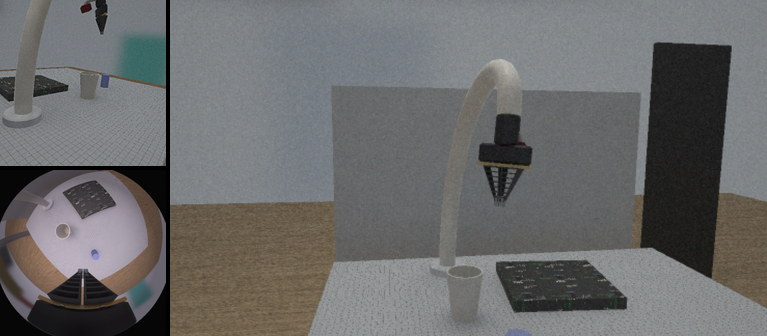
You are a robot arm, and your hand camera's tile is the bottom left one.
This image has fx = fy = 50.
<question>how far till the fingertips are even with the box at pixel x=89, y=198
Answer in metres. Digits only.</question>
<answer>0.181</answer>
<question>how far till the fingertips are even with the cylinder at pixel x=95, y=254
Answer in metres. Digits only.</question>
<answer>0.192</answer>
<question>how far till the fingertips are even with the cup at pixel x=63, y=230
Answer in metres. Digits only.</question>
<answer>0.219</answer>
